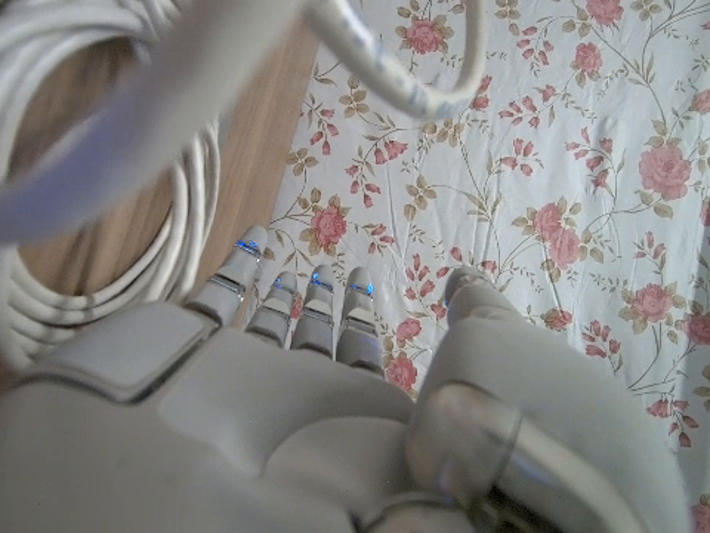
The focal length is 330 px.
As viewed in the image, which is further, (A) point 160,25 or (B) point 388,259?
(B) point 388,259

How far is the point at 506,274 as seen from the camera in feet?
1.831

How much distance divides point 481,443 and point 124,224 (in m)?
0.168

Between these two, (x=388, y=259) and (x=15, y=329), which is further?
(x=388, y=259)

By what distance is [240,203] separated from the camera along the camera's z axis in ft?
1.066

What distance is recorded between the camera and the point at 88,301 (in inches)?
5.10

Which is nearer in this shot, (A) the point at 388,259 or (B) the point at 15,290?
(B) the point at 15,290

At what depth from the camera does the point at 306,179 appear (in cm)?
52.9

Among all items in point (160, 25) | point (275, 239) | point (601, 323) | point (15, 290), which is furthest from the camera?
point (601, 323)

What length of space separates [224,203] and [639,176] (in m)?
0.667

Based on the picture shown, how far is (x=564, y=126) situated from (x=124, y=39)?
651mm

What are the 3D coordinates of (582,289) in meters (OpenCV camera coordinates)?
(0.369, 0.036, 0.570)

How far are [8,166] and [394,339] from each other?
0.487m

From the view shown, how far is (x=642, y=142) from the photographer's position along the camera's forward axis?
1.954 ft

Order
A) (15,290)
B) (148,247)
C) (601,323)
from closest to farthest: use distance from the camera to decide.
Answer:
(15,290), (148,247), (601,323)

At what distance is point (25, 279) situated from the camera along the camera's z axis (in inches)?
3.86

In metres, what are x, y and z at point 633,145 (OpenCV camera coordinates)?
(0.462, -0.184, 0.595)

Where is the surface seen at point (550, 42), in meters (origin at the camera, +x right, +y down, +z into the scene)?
(0.328, -0.349, 0.597)

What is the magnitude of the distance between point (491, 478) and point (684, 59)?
2.785 ft

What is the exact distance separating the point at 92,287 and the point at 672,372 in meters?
0.773

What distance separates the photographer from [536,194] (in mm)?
574

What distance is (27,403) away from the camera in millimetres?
46

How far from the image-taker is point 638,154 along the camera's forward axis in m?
0.593
